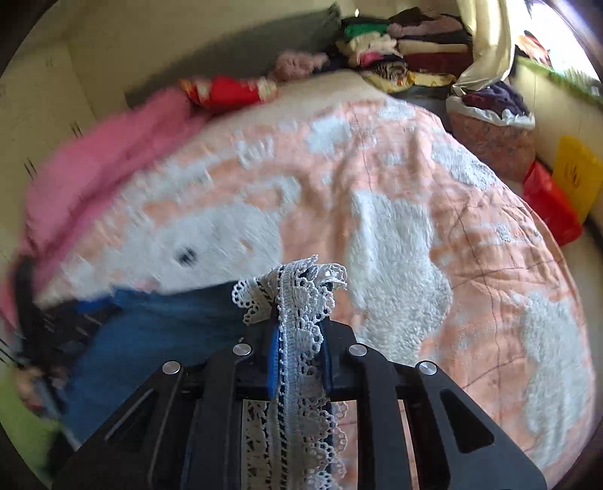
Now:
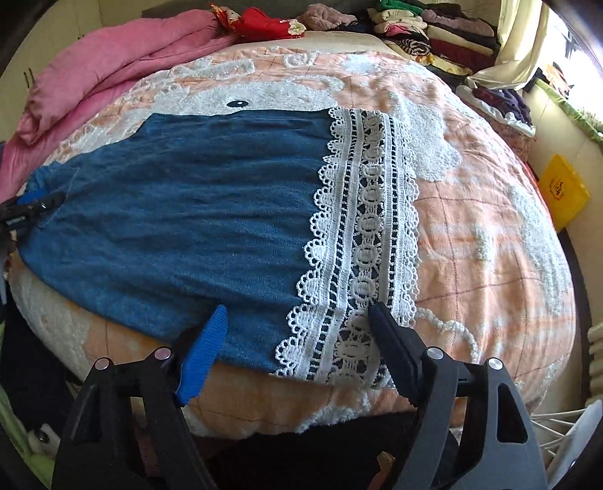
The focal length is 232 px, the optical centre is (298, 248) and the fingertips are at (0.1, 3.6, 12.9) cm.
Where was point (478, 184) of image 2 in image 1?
[469, 352]
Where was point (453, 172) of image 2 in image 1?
[432, 341]
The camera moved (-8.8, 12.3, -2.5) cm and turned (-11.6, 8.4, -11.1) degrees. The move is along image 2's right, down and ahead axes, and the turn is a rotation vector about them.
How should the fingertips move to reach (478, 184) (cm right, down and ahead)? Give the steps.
Same point in image 1: (469, 352)
Lens distortion: too large to triangulate
Depth by eye ~ 16.5 cm
Right of the camera ~ 17.1 cm
Down from the camera ~ -6.0 cm
From the fingertips = (right, down, depth) - fingertips = (17.1, -6.0, 16.5) - (0.1, 3.6, 12.9) = (17.0, -9.6, 3.6) cm
If I closed now, would that point be between the fingertips? no
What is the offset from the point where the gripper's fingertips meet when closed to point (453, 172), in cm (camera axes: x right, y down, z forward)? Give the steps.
Same point in image 1: (432, 341)
Lens distortion: too large to triangulate
Depth by eye ~ 17.3 cm
Right of the camera ~ 14.4 cm
Down from the camera ~ -7.1 cm
From the fingertips = (right, down, depth) - fingertips = (14.4, -7.1, 17.3) - (0.1, 3.6, 12.9) = (14.3, -10.7, 4.4) cm
If I closed now, would that point be between the fingertips? no
